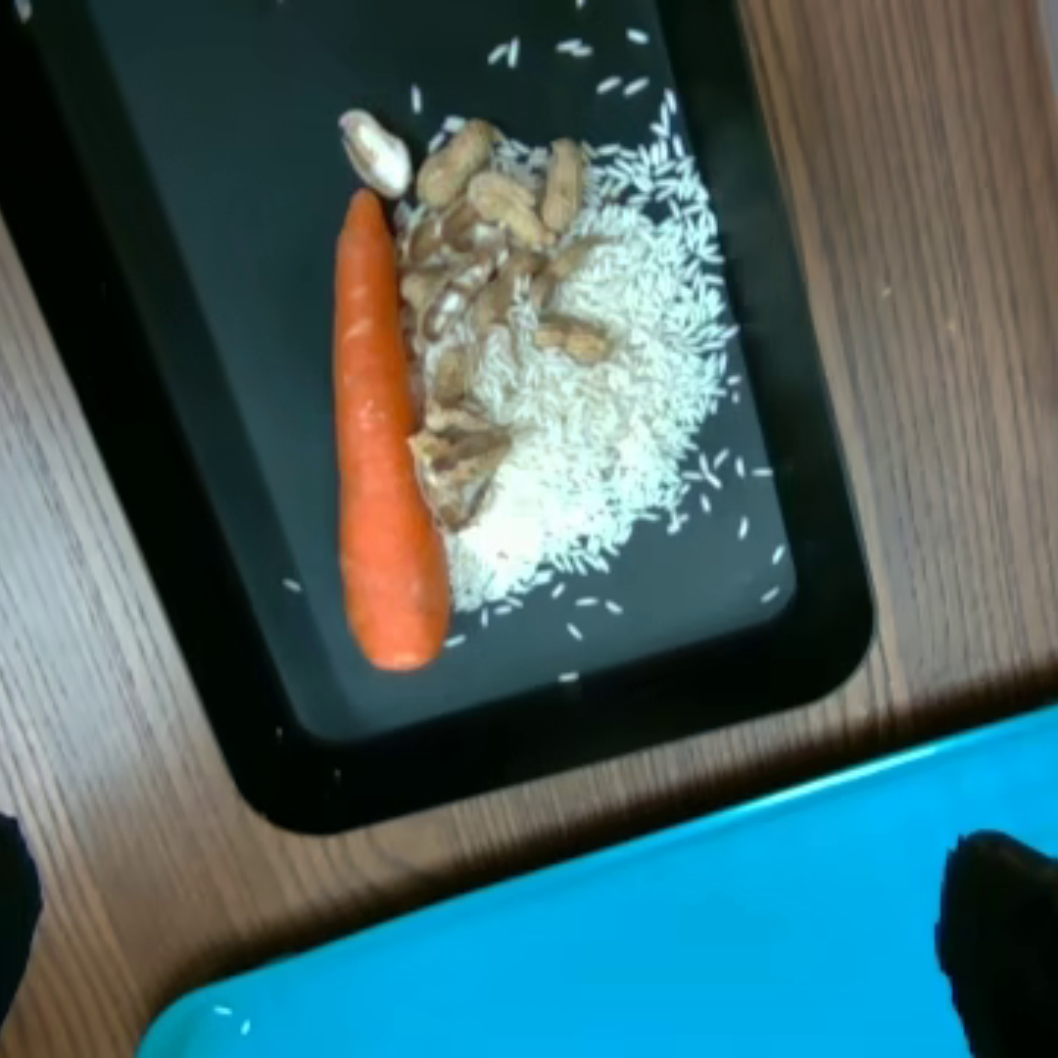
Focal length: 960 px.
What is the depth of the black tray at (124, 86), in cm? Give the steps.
Real size ≈ 19.3 cm
Opposite edges: (92, 426), (788, 241)
Apparent size = √((788 − 92)² + (426 − 241)²) = 720 px
Depth = focal length × real size / apparent size = 960 × 19.3 / 720 = 25.7 cm
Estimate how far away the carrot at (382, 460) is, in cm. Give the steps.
Real size ≈ 13.2 cm
Opposite edges: (353, 199), (405, 667)
Apparent size = √((405 − 353)² + (667 − 199)²) = 471 px
Depth = focal length × real size / apparent size = 960 × 13.2 / 471 = 26.9 cm
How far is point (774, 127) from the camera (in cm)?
26.8
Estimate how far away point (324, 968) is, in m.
0.33
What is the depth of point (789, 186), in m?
0.27
